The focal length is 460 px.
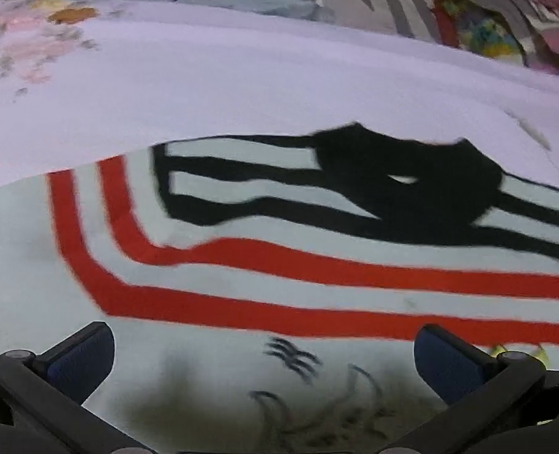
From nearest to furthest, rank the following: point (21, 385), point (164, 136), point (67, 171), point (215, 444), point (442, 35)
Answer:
point (21, 385), point (215, 444), point (67, 171), point (164, 136), point (442, 35)

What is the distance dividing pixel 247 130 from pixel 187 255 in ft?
0.443

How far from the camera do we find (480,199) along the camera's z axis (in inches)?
13.06

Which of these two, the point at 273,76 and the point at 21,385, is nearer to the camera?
the point at 21,385

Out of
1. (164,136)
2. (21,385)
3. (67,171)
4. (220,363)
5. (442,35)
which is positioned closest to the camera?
(21,385)

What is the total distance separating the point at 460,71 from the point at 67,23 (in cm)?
44.6

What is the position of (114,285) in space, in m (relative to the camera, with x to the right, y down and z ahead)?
(-0.092, 0.033, 0.244)

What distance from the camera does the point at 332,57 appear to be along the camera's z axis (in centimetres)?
44.5

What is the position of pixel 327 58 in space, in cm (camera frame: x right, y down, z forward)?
(4.9, -17.1, 44.2)

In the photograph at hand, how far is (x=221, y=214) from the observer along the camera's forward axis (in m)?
0.287

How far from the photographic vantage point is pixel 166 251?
266 mm

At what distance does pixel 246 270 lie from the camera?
26.5 cm

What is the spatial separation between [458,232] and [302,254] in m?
0.117

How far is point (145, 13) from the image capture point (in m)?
0.471

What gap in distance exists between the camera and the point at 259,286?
0.261 meters

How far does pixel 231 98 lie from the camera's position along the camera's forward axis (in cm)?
38.2

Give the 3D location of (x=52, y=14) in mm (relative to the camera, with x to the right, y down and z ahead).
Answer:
(-266, -250, 452)

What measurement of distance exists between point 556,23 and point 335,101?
0.830m

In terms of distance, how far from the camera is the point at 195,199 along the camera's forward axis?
0.958 feet

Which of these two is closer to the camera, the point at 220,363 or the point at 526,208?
the point at 220,363

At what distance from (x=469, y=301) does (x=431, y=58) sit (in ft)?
1.045

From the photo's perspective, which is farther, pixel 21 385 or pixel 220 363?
pixel 220 363

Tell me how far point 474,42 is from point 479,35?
0.027 metres
